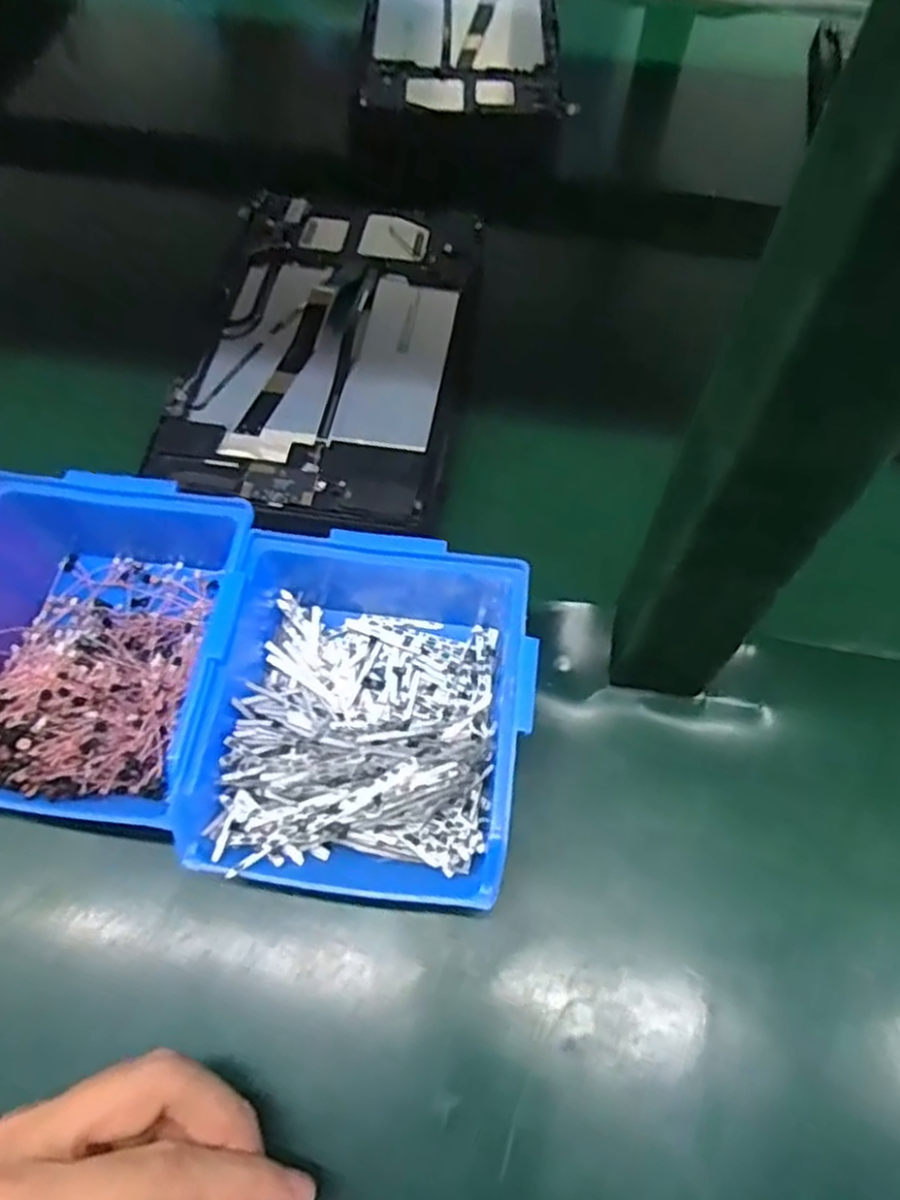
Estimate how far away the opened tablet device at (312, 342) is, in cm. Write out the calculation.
Opposite edges: (353, 206), (279, 526)
Physical size ≈ 18.9 cm
Size in the image = √((353 - 279)² + (526 - 206)²) = 328 px
Focal length ≈ 770 px
Distance = focal length × physical size / size in the image = 770 × 18.9 / 328 = 44.4 cm
